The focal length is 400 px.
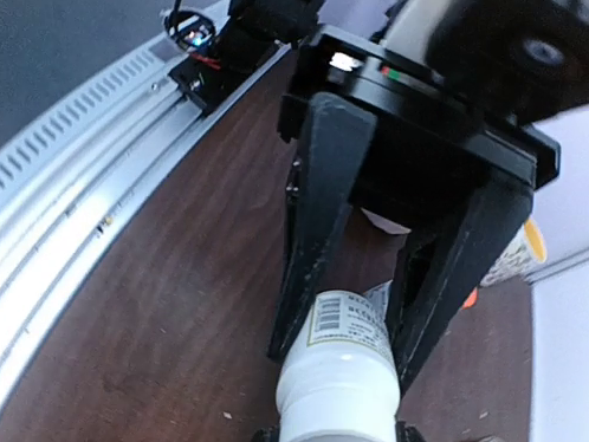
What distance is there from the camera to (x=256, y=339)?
0.353 meters

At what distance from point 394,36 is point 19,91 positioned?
13.66 inches

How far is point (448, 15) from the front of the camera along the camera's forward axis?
0.066m

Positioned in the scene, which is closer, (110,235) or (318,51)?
(318,51)

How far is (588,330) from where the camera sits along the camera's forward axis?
618 mm

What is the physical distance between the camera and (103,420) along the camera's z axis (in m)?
0.246

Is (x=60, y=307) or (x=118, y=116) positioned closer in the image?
(x=60, y=307)

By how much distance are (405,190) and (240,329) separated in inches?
9.93

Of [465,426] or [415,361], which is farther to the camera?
[465,426]

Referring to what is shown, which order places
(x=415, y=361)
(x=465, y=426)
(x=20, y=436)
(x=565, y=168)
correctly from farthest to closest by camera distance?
1. (x=565, y=168)
2. (x=465, y=426)
3. (x=20, y=436)
4. (x=415, y=361)

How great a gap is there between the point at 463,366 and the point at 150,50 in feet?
1.912

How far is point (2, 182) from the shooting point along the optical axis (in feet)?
0.877

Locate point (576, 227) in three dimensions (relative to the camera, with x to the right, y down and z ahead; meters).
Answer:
(0.598, 0.011, 0.707)

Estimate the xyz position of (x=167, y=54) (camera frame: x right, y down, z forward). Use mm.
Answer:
(-151, -193, 428)

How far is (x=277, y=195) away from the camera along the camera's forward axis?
444 mm

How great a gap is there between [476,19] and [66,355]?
0.307 meters

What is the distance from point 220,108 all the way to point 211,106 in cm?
2.1

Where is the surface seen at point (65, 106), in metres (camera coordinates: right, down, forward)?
(-0.217, -0.107, 0.327)

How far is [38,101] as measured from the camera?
31.1 centimetres

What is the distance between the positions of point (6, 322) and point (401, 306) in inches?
10.58

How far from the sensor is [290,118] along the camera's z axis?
0.476 ft

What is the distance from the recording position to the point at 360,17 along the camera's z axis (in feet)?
1.946

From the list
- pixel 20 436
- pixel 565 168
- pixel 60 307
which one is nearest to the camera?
pixel 20 436
